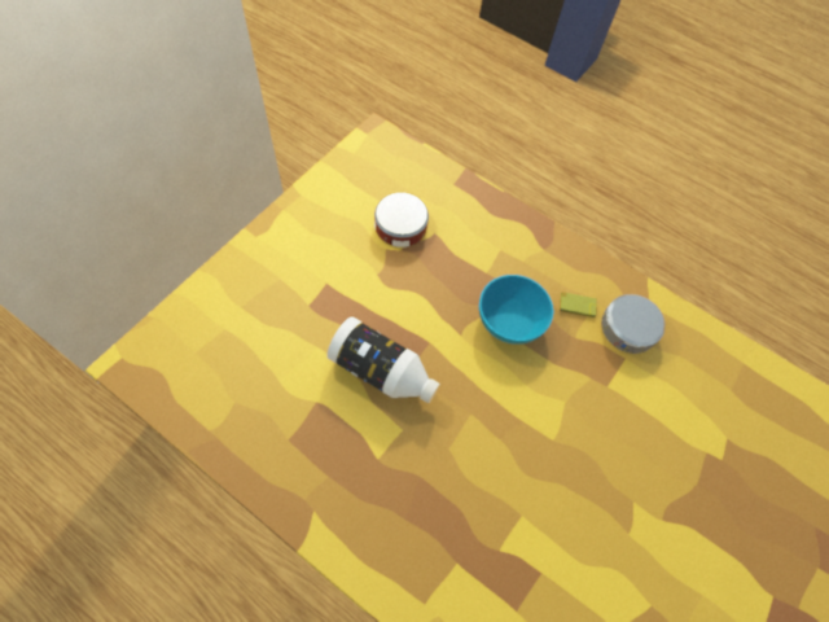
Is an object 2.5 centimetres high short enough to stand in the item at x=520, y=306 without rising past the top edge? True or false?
true
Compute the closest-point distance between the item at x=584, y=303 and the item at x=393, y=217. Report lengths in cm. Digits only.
23.1
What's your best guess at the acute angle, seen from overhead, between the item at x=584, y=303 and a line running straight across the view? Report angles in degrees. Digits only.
11
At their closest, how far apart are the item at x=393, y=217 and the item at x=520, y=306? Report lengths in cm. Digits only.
13.7
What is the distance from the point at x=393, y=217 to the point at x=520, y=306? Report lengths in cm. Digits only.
23.8
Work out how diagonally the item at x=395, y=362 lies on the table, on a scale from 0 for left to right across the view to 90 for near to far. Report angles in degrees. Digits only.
31
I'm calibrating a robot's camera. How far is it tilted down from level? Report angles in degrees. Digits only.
62
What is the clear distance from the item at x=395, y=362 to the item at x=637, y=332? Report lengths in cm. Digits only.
26.8
